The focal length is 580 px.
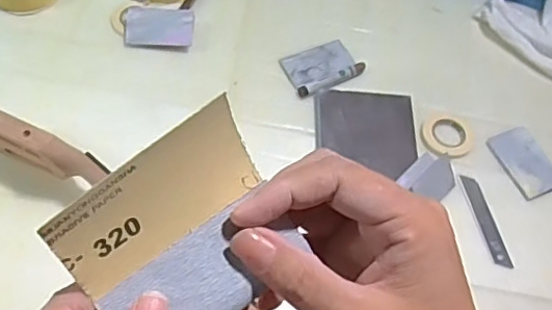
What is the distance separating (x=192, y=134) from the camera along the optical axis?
0.669 ft

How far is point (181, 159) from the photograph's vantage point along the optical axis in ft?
0.67

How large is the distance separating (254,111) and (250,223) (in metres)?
0.41

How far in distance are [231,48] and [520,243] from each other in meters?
0.35

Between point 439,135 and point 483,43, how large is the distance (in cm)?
14.5

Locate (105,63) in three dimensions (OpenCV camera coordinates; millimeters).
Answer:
(-186, -99, 624)

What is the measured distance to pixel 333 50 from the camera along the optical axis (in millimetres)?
670

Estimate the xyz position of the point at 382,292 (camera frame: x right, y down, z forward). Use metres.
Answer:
(0.038, 0.051, 0.216)

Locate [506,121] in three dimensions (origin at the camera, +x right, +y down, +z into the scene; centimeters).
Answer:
(23.8, -3.4, 64.5)

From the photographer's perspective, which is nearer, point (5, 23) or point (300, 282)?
point (300, 282)

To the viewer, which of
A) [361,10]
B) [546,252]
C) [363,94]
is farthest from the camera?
[361,10]

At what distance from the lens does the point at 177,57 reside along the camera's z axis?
2.089 feet

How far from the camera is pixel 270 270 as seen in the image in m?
0.21

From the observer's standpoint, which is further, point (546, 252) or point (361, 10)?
point (361, 10)

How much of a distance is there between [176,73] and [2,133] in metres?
0.20

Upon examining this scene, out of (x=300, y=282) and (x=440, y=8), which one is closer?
(x=300, y=282)

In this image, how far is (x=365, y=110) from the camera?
624 mm

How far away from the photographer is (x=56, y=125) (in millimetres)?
582

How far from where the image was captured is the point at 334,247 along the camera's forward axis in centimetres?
25.5

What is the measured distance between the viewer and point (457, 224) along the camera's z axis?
58.8 centimetres

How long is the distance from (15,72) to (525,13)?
0.58 meters

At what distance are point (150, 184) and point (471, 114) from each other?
1.675 ft

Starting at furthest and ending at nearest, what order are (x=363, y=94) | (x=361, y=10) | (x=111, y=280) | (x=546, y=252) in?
1. (x=361, y=10)
2. (x=363, y=94)
3. (x=546, y=252)
4. (x=111, y=280)
